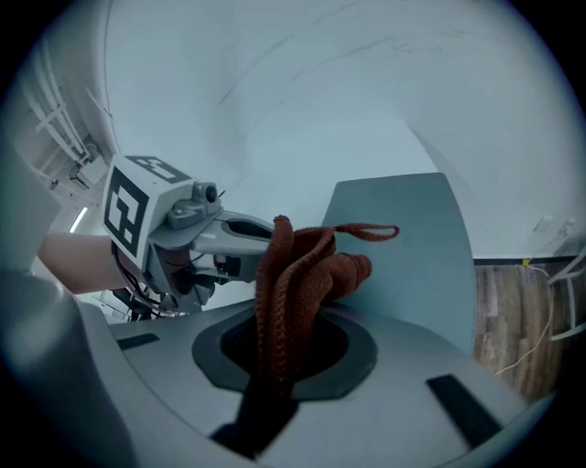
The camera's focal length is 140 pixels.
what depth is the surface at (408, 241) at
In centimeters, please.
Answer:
roughly 11.7 centimeters
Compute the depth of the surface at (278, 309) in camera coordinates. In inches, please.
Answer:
roughly 2.6 inches
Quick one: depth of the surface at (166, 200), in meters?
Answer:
roughly 0.087 meters
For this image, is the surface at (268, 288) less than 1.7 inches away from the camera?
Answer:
no
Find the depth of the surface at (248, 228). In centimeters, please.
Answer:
roughly 14.9 centimeters
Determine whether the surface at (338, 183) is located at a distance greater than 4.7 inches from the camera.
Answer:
yes
